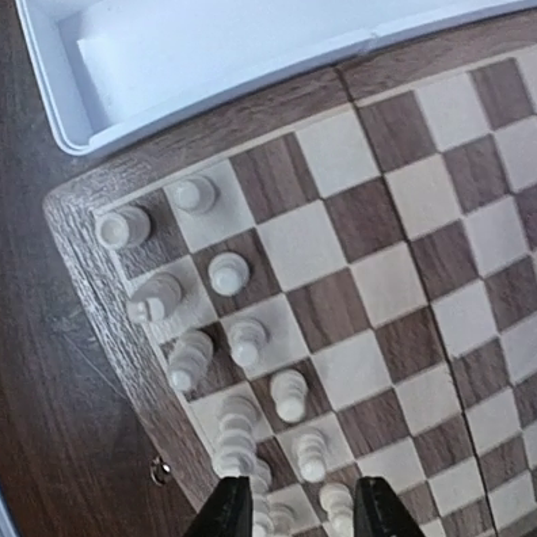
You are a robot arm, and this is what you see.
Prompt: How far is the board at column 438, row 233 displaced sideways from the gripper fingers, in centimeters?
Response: 6.1cm to the right

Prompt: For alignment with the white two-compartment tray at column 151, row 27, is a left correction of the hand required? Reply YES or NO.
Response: YES

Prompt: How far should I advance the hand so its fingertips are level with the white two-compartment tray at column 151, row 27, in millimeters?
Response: 159mm

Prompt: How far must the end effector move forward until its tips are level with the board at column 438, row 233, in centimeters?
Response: 12.3cm

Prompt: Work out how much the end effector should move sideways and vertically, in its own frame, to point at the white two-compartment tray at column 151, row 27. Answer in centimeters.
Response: 7.1cm to the left; 10.8cm up

